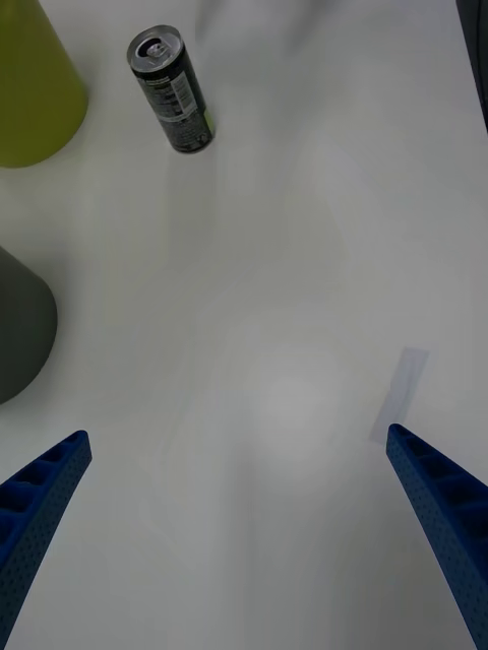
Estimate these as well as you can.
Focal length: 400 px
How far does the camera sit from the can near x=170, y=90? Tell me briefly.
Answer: The camera is 367 mm from the can near x=170, y=90.
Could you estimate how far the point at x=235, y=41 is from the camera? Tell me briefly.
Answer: 473 mm or so.
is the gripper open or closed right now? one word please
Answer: open
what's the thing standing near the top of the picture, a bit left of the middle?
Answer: it's a slim, mostly black drink can.
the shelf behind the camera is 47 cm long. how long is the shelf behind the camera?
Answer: the shelf behind the camera is 47 cm long.
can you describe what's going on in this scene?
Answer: a gripper with two blue fingers is held over a shiny white surface that's mostly empty. a dark drink can stands near the top, with a yellow-green object and a dark gray one partly cut off along the left edge. there's also a faint translucent strip on the right side of the surface.
